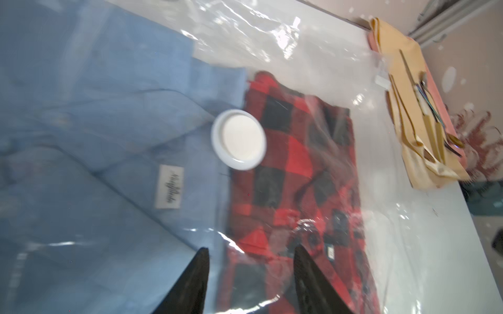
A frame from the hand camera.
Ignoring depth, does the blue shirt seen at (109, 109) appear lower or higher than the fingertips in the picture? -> higher
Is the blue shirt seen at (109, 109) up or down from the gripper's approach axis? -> up
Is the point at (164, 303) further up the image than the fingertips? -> no
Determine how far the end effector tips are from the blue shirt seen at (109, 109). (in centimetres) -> 14.5 centimetres
